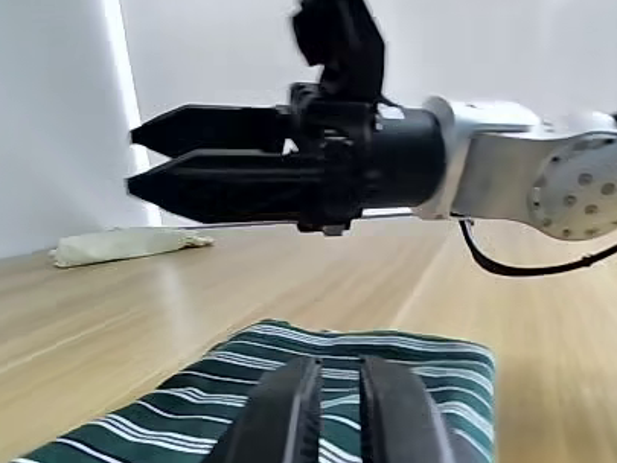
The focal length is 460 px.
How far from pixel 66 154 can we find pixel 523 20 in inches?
31.04

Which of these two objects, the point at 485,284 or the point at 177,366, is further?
the point at 485,284

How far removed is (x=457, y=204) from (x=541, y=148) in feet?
0.164

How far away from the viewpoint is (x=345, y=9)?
23.7 centimetres

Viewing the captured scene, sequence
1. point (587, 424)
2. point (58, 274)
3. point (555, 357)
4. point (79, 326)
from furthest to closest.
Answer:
1. point (58, 274)
2. point (79, 326)
3. point (555, 357)
4. point (587, 424)

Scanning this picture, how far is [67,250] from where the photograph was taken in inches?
27.34

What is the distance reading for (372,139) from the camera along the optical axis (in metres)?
0.246

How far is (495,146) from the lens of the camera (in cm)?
25.1

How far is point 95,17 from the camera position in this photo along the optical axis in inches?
36.76

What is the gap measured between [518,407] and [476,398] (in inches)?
1.08

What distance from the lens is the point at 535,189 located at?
0.825ft

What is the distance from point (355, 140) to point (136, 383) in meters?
0.197

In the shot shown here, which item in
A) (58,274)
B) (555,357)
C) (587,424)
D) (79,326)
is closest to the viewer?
(587,424)

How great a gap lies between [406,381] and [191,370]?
23.5cm

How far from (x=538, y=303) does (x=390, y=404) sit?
1.126 feet

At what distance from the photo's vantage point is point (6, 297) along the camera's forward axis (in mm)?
539

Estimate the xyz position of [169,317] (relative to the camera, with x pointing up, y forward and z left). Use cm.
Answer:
(-7.8, 41.5, 12.5)

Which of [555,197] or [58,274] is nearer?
[555,197]

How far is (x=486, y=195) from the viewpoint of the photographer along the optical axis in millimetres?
262

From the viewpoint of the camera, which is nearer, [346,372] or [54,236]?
[346,372]

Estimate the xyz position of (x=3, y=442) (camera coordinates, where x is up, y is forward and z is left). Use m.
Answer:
(-0.109, 0.231, 0.158)

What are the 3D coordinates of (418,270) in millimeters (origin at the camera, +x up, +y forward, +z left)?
(-42, 491, -118)

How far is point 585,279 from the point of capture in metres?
0.408
